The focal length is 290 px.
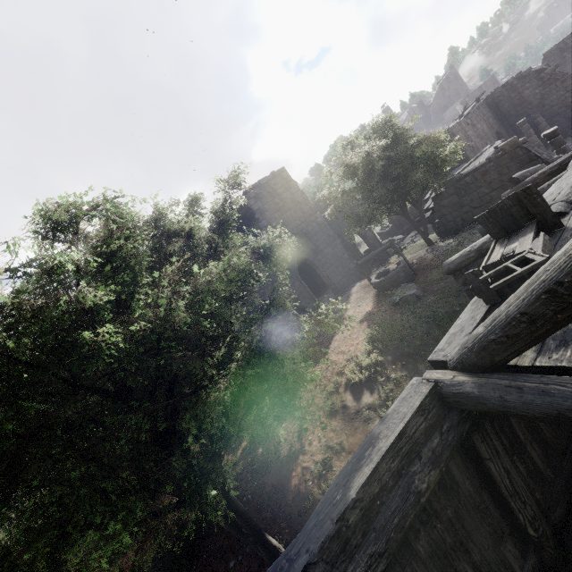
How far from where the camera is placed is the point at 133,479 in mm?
4121

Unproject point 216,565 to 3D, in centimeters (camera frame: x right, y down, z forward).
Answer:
(-158, 639, 654)

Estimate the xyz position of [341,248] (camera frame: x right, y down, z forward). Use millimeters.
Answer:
(4233, -2878, 21672)

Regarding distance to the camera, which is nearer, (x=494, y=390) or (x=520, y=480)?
(x=494, y=390)

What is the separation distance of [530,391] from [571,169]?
7.37 metres

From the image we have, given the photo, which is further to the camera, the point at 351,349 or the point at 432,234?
the point at 432,234

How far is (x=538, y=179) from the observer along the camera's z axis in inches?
356

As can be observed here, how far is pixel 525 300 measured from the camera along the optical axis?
7.86 feet

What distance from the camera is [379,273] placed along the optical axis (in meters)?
15.2

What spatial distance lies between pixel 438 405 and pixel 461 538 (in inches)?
63.9

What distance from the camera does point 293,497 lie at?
22.1ft

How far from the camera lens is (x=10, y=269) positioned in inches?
101

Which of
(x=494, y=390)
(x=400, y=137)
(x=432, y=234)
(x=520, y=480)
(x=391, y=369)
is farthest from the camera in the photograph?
(x=432, y=234)

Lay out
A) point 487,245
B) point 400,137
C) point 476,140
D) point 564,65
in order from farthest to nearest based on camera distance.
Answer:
point 564,65
point 476,140
point 400,137
point 487,245

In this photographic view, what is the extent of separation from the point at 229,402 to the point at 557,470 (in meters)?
5.23

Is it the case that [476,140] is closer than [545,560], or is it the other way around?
[545,560]

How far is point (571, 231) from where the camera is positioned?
4.71m

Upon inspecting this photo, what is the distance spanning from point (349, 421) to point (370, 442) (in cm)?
484

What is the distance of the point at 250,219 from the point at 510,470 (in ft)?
76.5

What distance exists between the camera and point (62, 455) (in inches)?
140

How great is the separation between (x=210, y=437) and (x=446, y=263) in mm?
7393

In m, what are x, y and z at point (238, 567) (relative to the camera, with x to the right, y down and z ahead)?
(-1.04, 6.11, 6.20)

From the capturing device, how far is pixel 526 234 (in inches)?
192
